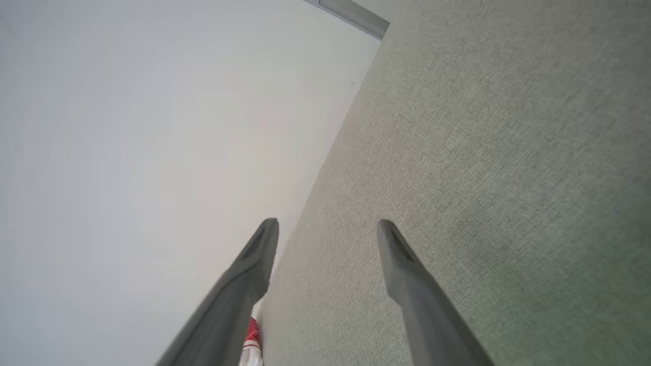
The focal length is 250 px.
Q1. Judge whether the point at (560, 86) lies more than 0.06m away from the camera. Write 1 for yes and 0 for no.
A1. 1

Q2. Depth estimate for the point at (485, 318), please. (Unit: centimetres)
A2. Close to 12.7cm.

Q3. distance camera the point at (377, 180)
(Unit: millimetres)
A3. Somewhere near 245mm.

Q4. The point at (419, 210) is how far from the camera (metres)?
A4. It's roughly 0.185m from the lens.

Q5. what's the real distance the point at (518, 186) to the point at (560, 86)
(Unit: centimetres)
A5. roughly 5.4cm

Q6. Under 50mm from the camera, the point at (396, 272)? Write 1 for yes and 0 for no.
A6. 0

